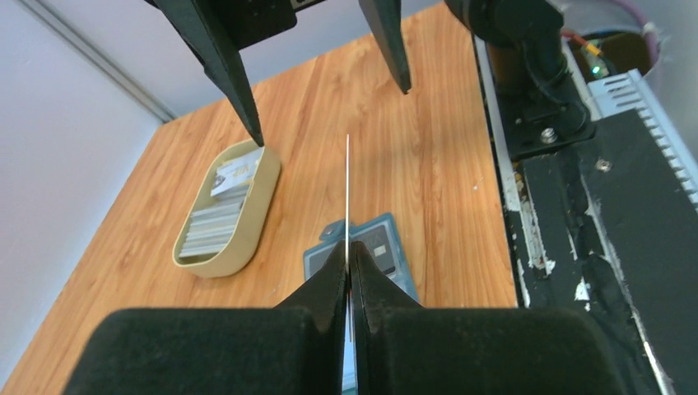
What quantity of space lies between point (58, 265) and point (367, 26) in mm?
685

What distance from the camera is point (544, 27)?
0.283m

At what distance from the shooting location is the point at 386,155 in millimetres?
408

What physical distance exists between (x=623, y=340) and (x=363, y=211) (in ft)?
0.777

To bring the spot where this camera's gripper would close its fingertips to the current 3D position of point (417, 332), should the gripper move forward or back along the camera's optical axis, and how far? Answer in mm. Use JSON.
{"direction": "back", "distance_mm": 117}

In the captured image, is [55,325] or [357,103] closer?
[357,103]

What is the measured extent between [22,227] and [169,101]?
388mm

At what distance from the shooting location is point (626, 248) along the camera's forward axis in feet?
0.787

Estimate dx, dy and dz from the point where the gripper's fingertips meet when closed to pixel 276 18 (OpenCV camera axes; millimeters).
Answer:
(-43, -121, 49)

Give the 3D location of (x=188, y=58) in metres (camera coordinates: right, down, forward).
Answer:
(-0.345, -0.295, 0.727)

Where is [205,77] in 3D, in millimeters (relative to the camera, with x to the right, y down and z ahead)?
(-325, -267, 765)

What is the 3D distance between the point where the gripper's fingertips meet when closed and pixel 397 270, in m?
0.165

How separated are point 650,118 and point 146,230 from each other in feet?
2.150

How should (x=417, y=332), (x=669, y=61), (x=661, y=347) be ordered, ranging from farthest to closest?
(x=669, y=61) → (x=661, y=347) → (x=417, y=332)

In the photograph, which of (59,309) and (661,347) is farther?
(59,309)

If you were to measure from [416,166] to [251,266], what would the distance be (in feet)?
0.719

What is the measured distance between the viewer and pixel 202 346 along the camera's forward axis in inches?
1.25

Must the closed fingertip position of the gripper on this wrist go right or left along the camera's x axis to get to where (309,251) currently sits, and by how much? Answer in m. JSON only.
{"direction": "left", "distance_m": 0.046}

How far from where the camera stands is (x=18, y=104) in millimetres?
610

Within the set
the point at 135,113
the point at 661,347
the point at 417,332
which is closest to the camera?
the point at 417,332

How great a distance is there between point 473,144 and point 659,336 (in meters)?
0.212

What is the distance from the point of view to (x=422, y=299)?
0.956ft

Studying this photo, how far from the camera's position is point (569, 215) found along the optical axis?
0.274 meters

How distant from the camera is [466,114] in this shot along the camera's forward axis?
38.5 centimetres

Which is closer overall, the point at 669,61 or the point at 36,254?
the point at 669,61

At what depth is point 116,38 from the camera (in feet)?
2.306

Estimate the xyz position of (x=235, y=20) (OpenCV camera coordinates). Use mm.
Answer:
(-65, -99, 193)
